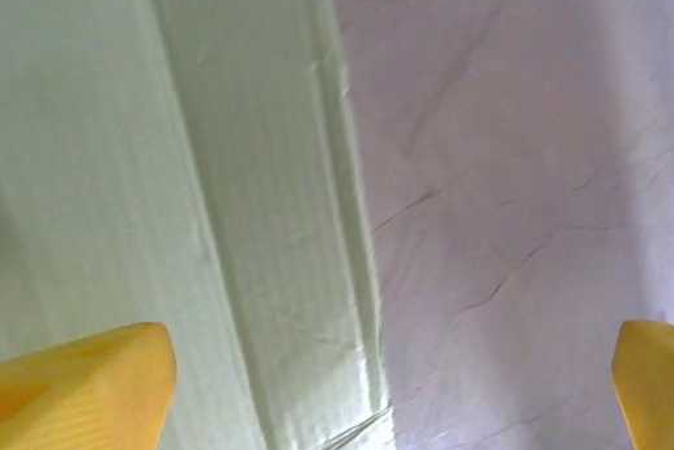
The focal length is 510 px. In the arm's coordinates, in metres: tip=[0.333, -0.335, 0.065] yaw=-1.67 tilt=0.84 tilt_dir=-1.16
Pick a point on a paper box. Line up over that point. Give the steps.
Paper box: at (110, 169)
Spot straight below the gripper: (270, 293)
Error right in the picture ≈ -0.033 m
Error up in the picture ≈ 0.033 m
Picture right, in the arm's axes = (cos(yaw), sin(yaw)) = (cos(-1.67), sin(-1.67)) = (-0.099, -0.995)
Picture up, in the arm's axes = (-sin(yaw), cos(yaw)) = (0.995, -0.099)
Move = error right * picture right + error up * picture up = -0.033 * (-0.099, -0.995) + 0.033 * (0.995, -0.099) = (0.036, 0.030) m
New position = tip + move = (0.333, -0.335) + (0.036, 0.030) = (0.369, -0.305) m
Distance to move = sqrt(0.036^2 + 0.030^2) = 0.047 m
Lined up before moving (within 0.02 m)? 0.047 >= 0.02, so no
